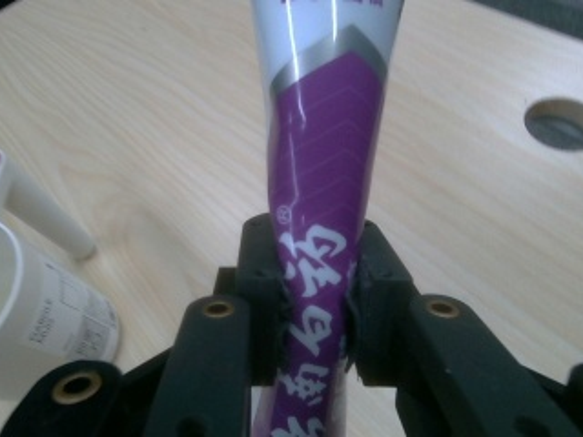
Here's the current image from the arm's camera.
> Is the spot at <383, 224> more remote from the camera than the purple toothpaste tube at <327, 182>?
Yes.
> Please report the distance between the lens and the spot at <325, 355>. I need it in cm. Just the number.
7.9
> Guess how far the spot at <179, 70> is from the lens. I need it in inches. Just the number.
14.1
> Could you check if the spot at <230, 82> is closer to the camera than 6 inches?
No.
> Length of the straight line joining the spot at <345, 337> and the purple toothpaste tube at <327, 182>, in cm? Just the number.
3.2
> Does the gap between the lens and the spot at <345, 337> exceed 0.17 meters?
No.
